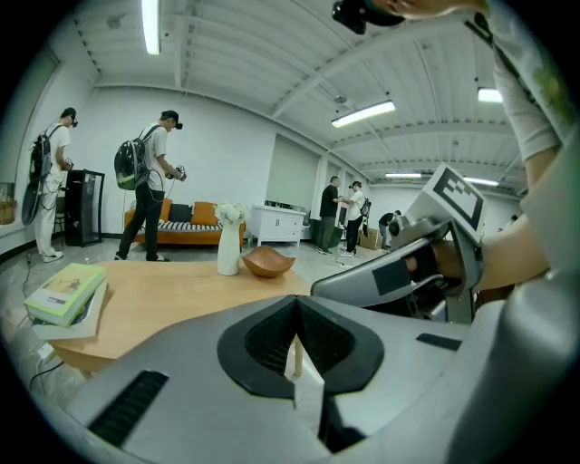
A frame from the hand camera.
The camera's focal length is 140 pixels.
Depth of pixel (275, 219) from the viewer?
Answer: 2.5 meters
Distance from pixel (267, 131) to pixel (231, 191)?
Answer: 1.5 meters
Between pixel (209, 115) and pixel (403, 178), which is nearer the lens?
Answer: pixel (209, 115)
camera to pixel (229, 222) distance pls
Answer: 0.5 meters
